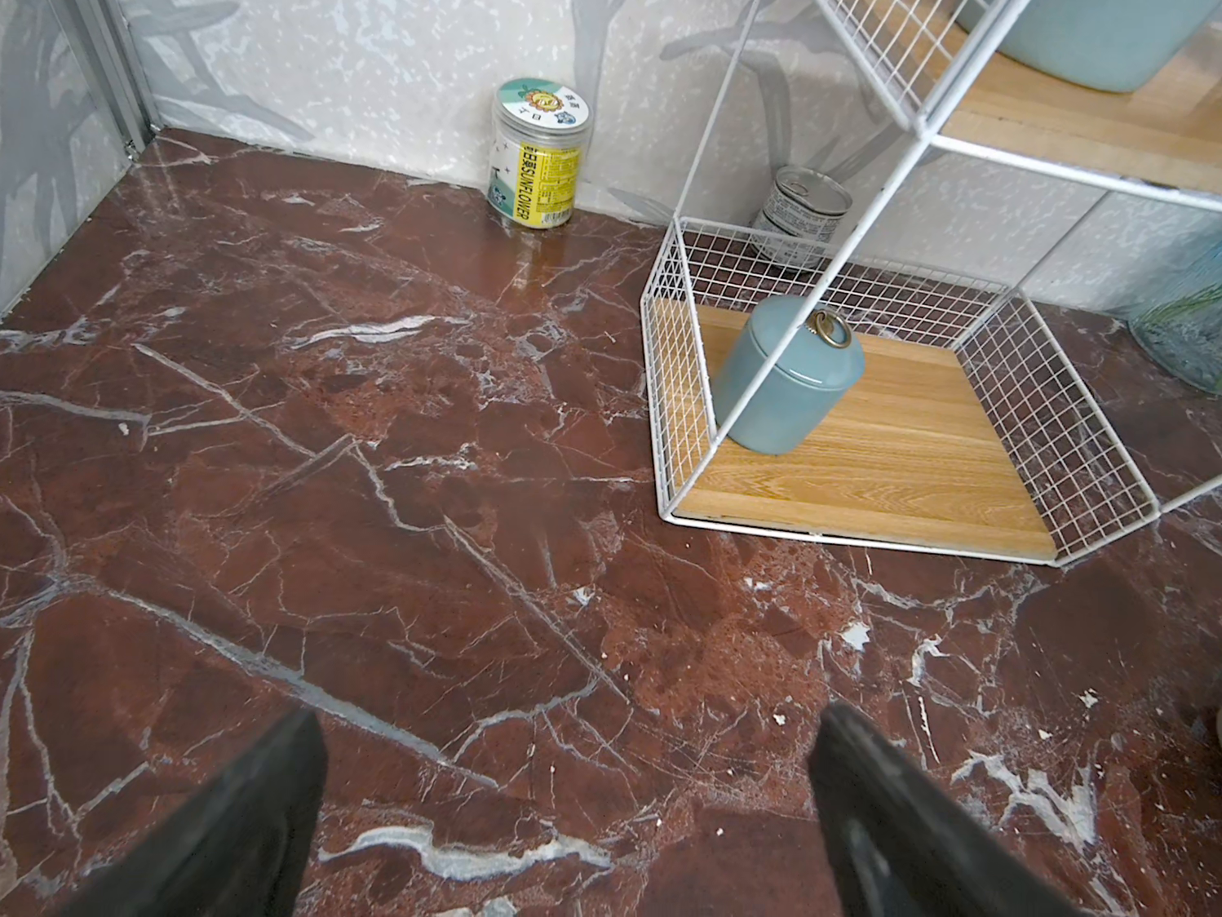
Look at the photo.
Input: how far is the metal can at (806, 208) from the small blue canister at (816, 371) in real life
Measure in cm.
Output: 24.2 centimeters
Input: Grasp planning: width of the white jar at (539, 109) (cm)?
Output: 7.3 centimeters
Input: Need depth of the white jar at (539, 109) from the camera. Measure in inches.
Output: 17.5 inches
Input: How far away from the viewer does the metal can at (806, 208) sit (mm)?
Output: 499 millimeters
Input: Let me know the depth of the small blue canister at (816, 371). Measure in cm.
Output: 32.6 centimeters
